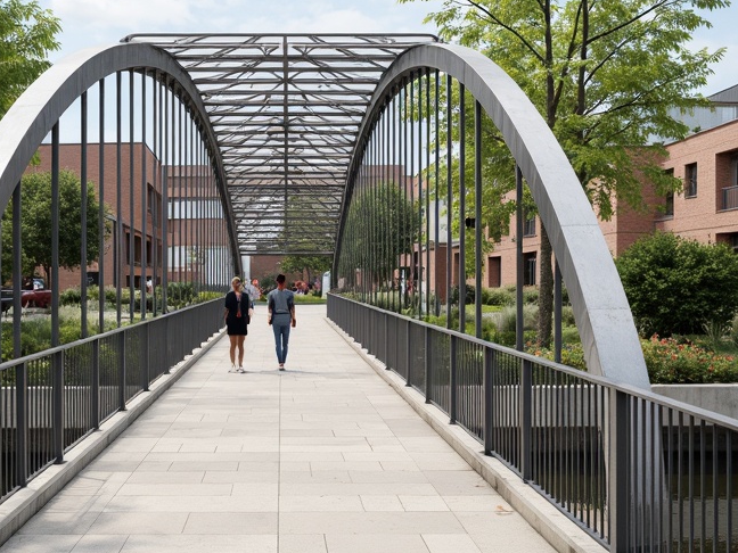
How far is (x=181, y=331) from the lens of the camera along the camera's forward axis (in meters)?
17.8

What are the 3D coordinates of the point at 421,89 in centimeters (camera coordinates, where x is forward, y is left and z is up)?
(1718, -88, 315)

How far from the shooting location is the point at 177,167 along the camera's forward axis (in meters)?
22.9

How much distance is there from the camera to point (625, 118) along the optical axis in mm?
16101

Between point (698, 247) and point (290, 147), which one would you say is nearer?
point (698, 247)

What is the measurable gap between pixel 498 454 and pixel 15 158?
461cm

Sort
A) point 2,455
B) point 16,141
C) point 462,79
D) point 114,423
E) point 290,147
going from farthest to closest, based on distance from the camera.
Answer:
point 290,147 > point 462,79 > point 114,423 > point 16,141 > point 2,455

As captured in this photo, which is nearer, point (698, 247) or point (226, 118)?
point (698, 247)

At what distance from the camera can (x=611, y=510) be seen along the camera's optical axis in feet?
17.3

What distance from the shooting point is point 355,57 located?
22.7 metres

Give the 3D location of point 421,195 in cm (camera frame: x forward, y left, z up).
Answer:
(1602, -81, 127)

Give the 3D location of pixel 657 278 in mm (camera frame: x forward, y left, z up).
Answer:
(15774, -4277, -13)

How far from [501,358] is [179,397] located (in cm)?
647

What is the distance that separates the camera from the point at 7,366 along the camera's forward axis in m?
6.35

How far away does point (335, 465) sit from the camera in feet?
28.2

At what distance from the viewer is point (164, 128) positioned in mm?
21091

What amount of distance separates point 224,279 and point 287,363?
17.4 metres

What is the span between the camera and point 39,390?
7438mm

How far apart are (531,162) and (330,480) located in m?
3.06

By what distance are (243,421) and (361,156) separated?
2046 centimetres

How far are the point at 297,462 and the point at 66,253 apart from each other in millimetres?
35584

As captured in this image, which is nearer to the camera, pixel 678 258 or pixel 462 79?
pixel 462 79

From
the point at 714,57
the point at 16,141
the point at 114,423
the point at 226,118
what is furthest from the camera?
the point at 226,118
